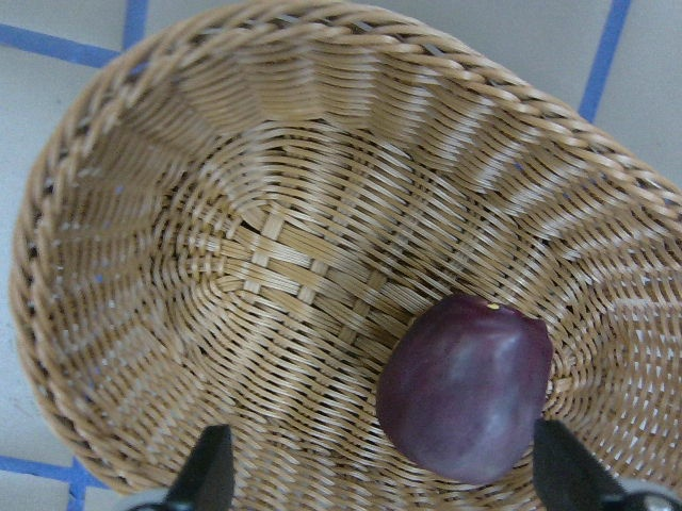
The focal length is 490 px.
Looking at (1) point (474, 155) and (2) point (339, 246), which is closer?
(1) point (474, 155)

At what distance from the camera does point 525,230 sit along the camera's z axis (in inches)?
10.59

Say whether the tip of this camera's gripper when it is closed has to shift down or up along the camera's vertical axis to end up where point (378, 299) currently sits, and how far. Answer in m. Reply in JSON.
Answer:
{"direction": "up", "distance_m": 0.034}

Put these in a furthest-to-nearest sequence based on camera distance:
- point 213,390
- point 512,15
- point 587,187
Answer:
point 213,390 > point 512,15 > point 587,187

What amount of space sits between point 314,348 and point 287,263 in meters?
0.05

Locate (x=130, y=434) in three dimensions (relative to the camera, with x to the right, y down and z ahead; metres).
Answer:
(-0.101, 0.085, 0.229)

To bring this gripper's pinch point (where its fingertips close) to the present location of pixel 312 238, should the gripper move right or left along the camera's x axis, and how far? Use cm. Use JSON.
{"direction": "left", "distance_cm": 2.9}

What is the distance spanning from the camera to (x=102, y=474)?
0.21 m

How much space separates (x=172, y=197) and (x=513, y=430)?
0.639 feet

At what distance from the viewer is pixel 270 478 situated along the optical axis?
26.1 centimetres

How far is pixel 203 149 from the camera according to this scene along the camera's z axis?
24.2 centimetres

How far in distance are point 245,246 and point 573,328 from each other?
0.19 metres

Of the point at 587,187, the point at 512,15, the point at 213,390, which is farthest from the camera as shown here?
the point at 213,390

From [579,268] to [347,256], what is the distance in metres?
0.13

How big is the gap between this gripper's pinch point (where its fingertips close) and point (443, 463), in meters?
0.08

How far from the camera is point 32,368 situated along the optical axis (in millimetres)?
204

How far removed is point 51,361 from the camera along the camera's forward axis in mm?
205

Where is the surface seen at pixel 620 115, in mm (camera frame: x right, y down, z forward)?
(148, -74, 265)

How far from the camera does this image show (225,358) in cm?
27.4

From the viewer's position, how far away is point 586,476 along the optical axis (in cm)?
11.5

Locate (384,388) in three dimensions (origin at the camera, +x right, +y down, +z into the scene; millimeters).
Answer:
(18, 66, 237)

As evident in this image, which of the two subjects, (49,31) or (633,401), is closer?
(49,31)

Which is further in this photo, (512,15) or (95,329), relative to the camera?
(512,15)

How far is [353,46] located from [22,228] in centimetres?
14.8

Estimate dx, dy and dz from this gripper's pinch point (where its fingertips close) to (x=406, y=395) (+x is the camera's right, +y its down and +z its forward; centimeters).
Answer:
(1.6, 0.5, 6.4)

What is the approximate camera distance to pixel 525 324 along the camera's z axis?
21.5cm
